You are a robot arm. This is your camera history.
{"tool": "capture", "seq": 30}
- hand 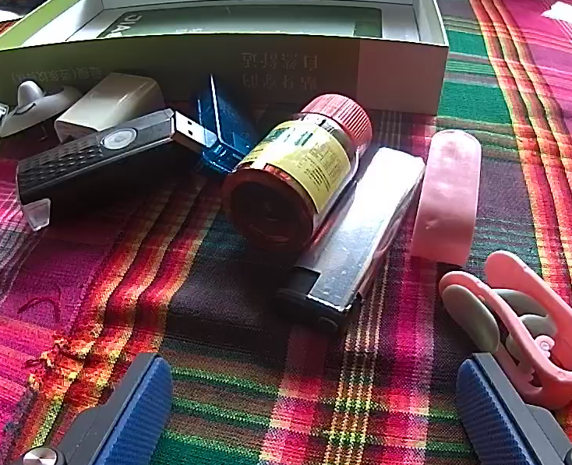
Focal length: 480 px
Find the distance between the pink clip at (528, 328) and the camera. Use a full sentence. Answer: The pink clip at (528, 328) has a depth from the camera of 11.3 cm.
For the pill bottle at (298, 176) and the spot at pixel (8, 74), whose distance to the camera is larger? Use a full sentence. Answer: Given the pill bottle at (298, 176) and the spot at pixel (8, 74), the farther one from the lens is the spot at pixel (8, 74).
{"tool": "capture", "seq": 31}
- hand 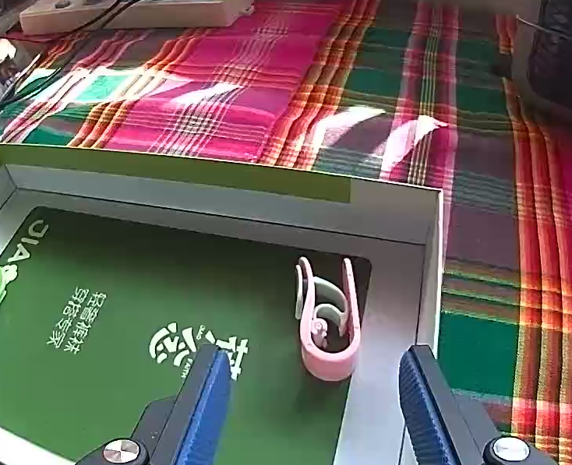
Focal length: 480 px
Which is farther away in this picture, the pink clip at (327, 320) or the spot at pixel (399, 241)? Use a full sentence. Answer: Of the pink clip at (327, 320) and the spot at pixel (399, 241), the one farther from the camera is the spot at pixel (399, 241).
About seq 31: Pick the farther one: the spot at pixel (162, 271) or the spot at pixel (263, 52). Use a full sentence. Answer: Of the spot at pixel (162, 271) and the spot at pixel (263, 52), the more remote from the camera is the spot at pixel (263, 52).
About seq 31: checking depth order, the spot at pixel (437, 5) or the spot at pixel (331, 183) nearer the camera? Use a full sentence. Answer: Of the spot at pixel (437, 5) and the spot at pixel (331, 183), the camera is closer to the spot at pixel (331, 183).
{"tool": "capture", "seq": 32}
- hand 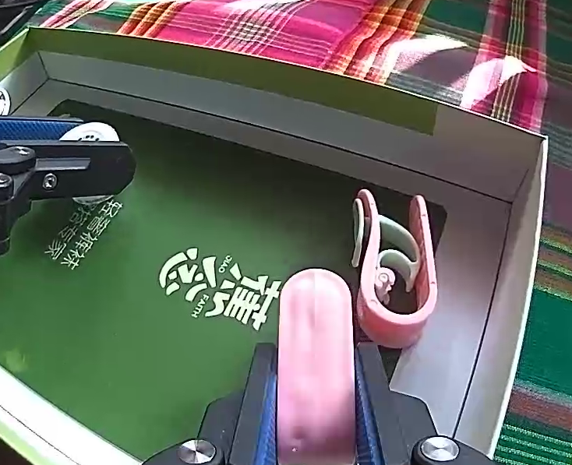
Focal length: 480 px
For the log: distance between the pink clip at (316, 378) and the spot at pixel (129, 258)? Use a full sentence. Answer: In the real scene, the pink clip at (316, 378) and the spot at pixel (129, 258) are separated by 8.5 cm, point to point.
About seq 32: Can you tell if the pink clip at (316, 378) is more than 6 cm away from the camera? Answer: yes
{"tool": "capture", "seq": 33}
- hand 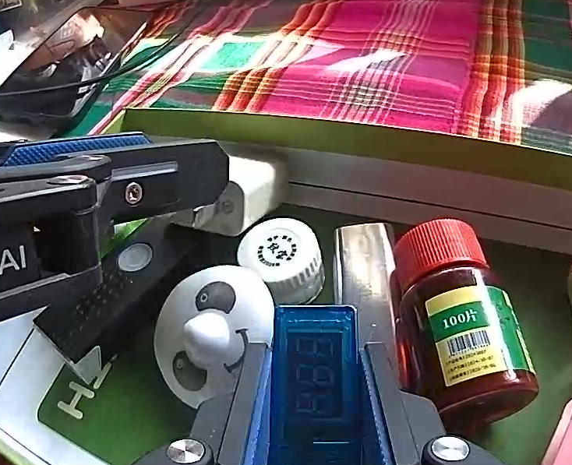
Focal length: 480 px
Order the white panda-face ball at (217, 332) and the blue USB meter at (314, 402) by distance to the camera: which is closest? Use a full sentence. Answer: Comparing how far the white panda-face ball at (217, 332) and the blue USB meter at (314, 402) are from the camera, the nearer is the blue USB meter.
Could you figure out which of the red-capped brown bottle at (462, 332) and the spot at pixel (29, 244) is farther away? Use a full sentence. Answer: Measured from the camera, the farther of the red-capped brown bottle at (462, 332) and the spot at pixel (29, 244) is the red-capped brown bottle at (462, 332).
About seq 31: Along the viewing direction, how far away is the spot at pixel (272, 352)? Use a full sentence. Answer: The spot at pixel (272, 352) appears at a camera distance of 18.3 cm.
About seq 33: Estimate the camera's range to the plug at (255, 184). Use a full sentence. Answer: Judging by eye, the plug at (255, 184) is 16.8 cm from the camera.
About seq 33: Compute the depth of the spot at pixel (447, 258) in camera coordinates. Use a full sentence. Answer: The picture puts the spot at pixel (447, 258) at a depth of 12.7 cm.
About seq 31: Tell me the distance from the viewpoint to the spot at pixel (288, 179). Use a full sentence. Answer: The spot at pixel (288, 179) sits 20.4 cm from the camera.
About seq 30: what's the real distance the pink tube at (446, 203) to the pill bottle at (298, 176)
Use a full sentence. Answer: The straight-line distance between the pink tube at (446, 203) and the pill bottle at (298, 176) is 4.4 cm.
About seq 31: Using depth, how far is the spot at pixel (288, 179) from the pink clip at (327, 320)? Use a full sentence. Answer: The segment joining the spot at pixel (288, 179) and the pink clip at (327, 320) has a length of 6.3 cm.
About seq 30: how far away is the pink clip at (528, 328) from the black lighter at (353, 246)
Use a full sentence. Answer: The distance of the black lighter at (353, 246) from the pink clip at (528, 328) is about 5.7 cm.
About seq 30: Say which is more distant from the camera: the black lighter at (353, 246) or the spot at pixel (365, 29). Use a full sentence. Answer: Measured from the camera, the farther of the black lighter at (353, 246) and the spot at pixel (365, 29) is the spot at pixel (365, 29).
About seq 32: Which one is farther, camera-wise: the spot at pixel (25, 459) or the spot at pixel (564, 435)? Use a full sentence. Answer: In terms of distance to the camera, between the spot at pixel (25, 459) and the spot at pixel (564, 435) the larger belongs to the spot at pixel (564, 435).
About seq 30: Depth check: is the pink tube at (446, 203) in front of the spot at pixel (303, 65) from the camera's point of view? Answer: yes
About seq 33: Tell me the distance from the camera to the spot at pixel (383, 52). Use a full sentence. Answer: The spot at pixel (383, 52) lies at roughly 26.5 cm from the camera.
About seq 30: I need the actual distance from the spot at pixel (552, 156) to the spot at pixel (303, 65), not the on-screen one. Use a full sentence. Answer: The direct distance between the spot at pixel (552, 156) and the spot at pixel (303, 65) works out to 11.6 cm.
